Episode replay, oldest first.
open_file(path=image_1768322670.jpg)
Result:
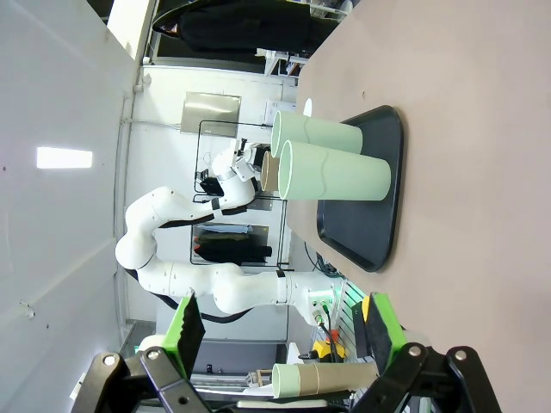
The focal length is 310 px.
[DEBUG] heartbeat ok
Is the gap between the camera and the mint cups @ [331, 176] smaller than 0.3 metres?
No.

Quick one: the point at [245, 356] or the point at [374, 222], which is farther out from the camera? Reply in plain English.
Between the point at [245, 356] and the point at [374, 222], the one that lies farther from the camera is the point at [245, 356].

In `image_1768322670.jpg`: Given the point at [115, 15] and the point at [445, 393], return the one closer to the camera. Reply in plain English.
Of the point at [115, 15] and the point at [445, 393], nearest the camera position is the point at [445, 393].

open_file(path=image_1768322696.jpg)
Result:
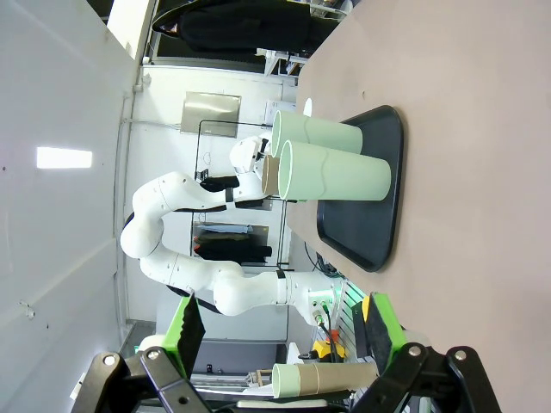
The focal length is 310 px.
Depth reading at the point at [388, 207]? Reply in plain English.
The z-distance from the camera to the point at [388, 207] is 0.45 metres.

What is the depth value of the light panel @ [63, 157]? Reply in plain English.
Along the camera's viewing axis, the light panel @ [63, 157] is 2.35 metres out.

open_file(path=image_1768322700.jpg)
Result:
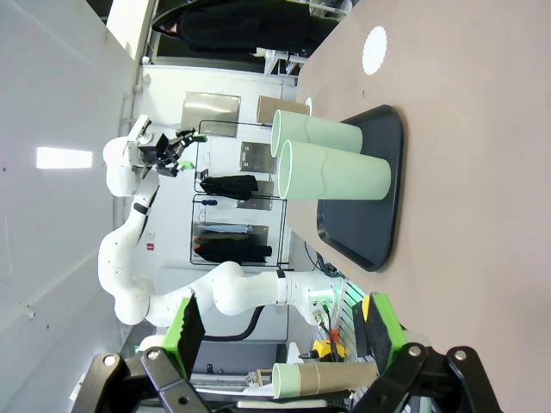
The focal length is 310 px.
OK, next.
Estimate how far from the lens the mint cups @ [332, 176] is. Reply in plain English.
From the viewpoint of this photo, the mint cups @ [332, 176] are 0.42 metres away.

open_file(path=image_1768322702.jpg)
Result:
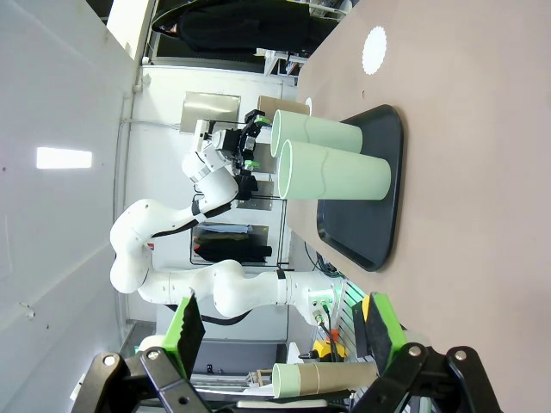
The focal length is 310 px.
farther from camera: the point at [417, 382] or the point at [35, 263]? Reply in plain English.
When the point at [417, 382] and the point at [35, 263] are compared by camera distance, the farther is the point at [35, 263].

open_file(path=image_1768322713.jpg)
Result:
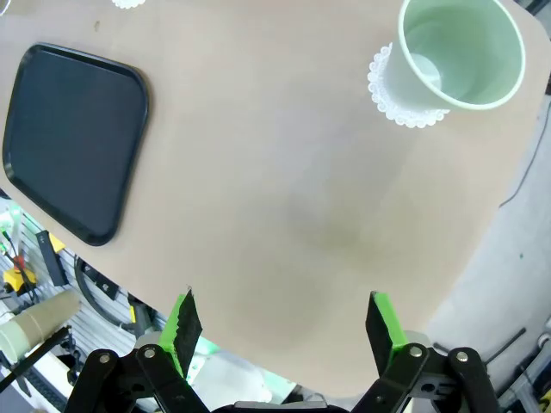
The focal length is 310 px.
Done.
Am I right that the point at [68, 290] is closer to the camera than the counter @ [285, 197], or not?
No.

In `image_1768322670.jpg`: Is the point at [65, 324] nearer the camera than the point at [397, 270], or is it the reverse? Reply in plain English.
Of the point at [65, 324] and the point at [397, 270], nearest the camera position is the point at [397, 270].

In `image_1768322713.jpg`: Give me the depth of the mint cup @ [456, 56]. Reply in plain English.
From where the picture was taken, the mint cup @ [456, 56] is about 0.23 metres away.

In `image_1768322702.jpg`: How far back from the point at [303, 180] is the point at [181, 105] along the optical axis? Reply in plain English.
Subtracting the depth of the point at [303, 180] from that of the point at [181, 105] gives 3.72 metres.

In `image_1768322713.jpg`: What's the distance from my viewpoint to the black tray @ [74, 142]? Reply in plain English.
Seen from the camera, the black tray @ [74, 142] lies at a depth of 0.39 metres.

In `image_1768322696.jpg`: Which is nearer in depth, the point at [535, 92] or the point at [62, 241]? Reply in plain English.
Between the point at [535, 92] and the point at [62, 241], the one that comes first in depth is the point at [535, 92].

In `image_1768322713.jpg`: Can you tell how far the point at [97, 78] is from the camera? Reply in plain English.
By my estimate, the point at [97, 78] is 0.36 metres from the camera.

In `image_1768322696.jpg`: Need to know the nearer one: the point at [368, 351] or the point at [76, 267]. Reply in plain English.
Of the point at [368, 351] and the point at [76, 267], nearest the camera position is the point at [368, 351].

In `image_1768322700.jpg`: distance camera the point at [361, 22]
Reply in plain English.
Seen from the camera, the point at [361, 22] lies at a depth of 0.55 metres.

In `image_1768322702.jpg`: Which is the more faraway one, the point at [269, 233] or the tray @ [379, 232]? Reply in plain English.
Out of the point at [269, 233] and the tray @ [379, 232], the one further from the camera is the point at [269, 233].

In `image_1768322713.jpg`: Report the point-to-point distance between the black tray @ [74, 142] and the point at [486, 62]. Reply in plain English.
A straight line from the black tray @ [74, 142] to the point at [486, 62] would be 0.51 metres long.

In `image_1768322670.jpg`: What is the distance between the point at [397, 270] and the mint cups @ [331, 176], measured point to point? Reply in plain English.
A string stretched from the point at [397, 270] to the mint cups @ [331, 176] would measure 0.16 metres.

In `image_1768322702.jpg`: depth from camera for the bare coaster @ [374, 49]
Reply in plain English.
Measured from the camera, the bare coaster @ [374, 49] is 0.50 metres away.

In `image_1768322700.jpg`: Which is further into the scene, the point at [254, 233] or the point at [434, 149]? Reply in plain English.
Of the pair the point at [254, 233] and the point at [434, 149], the one farther out is the point at [254, 233].

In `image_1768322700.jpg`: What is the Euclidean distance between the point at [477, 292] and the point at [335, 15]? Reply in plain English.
The point at [335, 15] lies at a distance from the point at [477, 292] of about 2.97 metres.

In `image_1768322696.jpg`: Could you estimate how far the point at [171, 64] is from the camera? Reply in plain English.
The point at [171, 64] appears at a camera distance of 4.11 metres.

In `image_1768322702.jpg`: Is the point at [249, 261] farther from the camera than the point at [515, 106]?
Yes.

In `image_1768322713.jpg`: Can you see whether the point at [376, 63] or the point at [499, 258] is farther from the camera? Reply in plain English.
Given the point at [376, 63] and the point at [499, 258], the farther one from the lens is the point at [499, 258].

